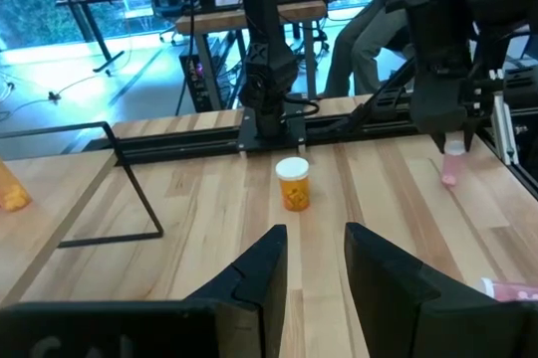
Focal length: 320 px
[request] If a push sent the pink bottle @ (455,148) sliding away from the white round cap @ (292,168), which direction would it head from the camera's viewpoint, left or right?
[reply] right
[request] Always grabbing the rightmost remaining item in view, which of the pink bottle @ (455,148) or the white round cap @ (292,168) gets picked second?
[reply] the white round cap
